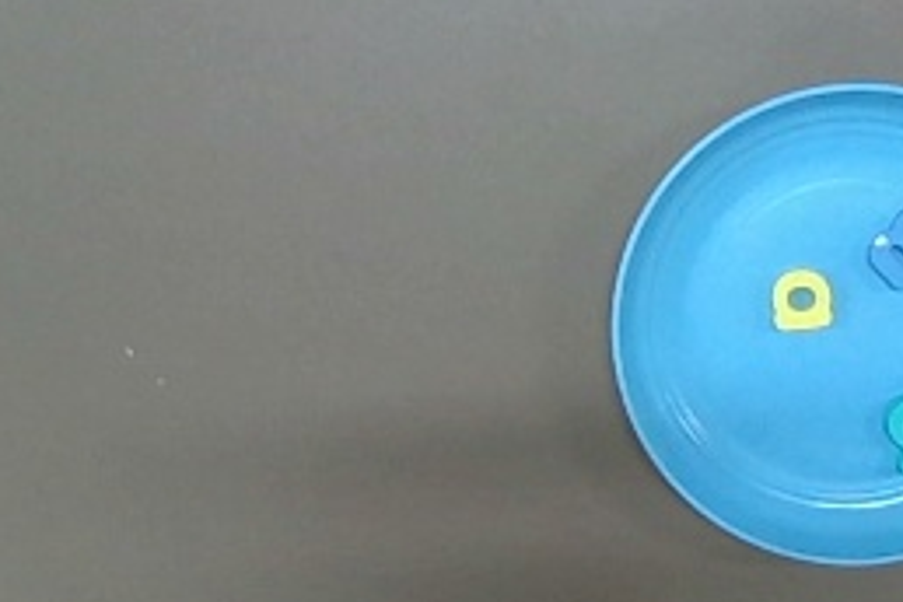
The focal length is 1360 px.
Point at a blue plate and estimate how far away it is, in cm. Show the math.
Position in the image: (855, 295)
Endpoints: (857, 85), (857, 561)
Size in pixels = 561 - 85 = 476 px
Real size ~ 19.5 cm
Distance = focal length * real size / size in pixels = 1360 * 19.5 / 476 = 55.7 cm
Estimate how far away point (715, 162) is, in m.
0.554
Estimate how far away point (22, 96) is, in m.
0.577
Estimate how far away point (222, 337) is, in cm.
58.2
